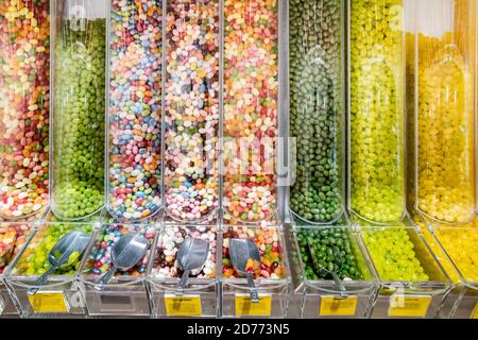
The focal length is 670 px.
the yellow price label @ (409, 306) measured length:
8 cm
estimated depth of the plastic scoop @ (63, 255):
137 cm
